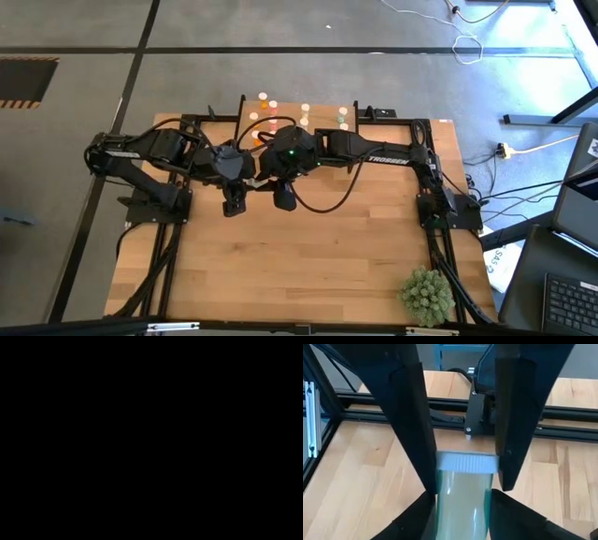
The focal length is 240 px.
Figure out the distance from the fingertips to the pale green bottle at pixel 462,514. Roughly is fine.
17 millimetres
